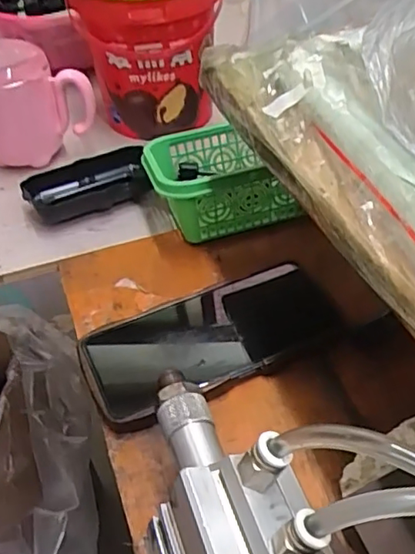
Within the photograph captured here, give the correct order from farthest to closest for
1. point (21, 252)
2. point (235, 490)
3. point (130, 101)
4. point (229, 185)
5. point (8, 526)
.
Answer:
point (8, 526) → point (130, 101) → point (21, 252) → point (229, 185) → point (235, 490)

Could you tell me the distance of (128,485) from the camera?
30.8 centimetres

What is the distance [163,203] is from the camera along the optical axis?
0.503 metres

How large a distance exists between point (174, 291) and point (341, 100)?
18.0 cm

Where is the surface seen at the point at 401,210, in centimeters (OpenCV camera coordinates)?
(7.8, -2.6, 22.8)

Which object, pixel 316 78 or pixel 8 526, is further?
pixel 8 526

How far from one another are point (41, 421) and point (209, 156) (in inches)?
14.55

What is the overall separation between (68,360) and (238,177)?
1.337 ft

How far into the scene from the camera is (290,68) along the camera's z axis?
326 mm

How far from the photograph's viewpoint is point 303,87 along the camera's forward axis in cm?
31.0

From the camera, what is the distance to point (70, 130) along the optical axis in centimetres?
54.7

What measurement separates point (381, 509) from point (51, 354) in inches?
23.81

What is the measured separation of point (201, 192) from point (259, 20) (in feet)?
0.473

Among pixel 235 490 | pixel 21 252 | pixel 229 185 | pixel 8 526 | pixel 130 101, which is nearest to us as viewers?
pixel 235 490

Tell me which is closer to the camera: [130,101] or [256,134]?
[256,134]

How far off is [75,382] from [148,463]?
0.428 metres

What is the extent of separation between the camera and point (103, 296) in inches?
16.42

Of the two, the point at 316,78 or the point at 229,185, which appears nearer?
the point at 316,78

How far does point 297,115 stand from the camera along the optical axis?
11.96 inches

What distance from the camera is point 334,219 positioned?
9.83 inches

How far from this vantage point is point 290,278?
0.550 meters

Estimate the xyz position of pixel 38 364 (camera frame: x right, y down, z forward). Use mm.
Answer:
(-209, 110, 710)

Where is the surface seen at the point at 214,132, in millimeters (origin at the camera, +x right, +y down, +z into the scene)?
(6, -116, 481)
